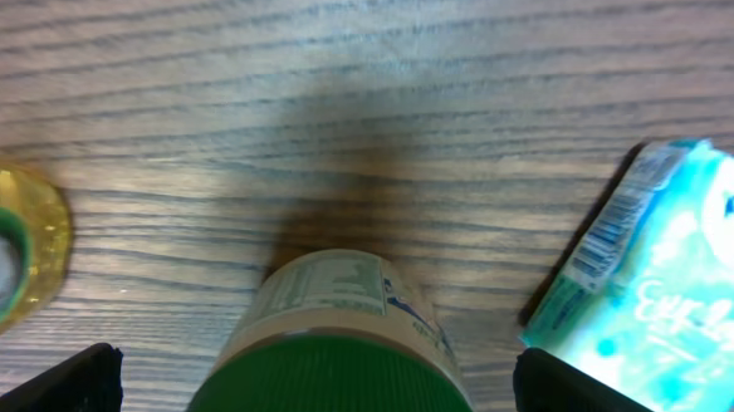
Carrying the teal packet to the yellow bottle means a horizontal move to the left in the frame.
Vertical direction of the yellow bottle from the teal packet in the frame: up
